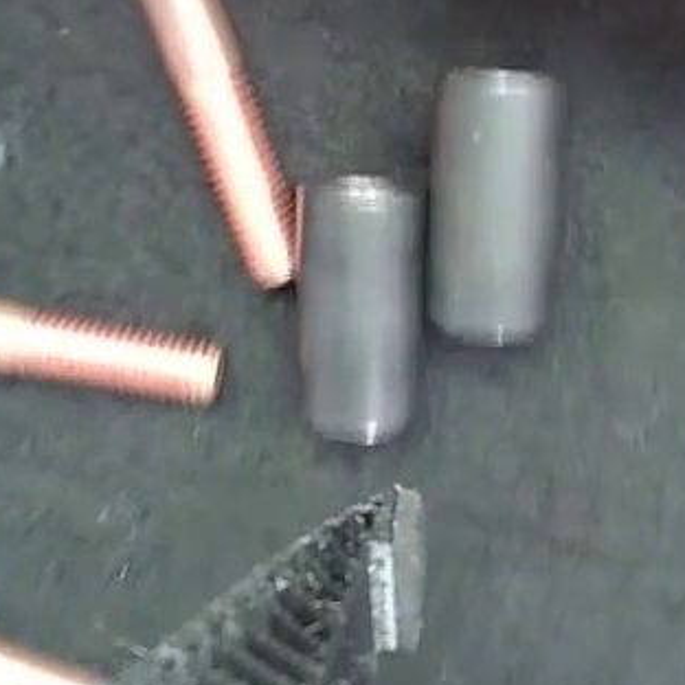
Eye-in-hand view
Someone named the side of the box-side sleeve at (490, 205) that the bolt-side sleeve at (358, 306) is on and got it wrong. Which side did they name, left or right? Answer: Right.
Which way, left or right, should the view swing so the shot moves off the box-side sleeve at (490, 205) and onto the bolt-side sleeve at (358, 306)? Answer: Left.
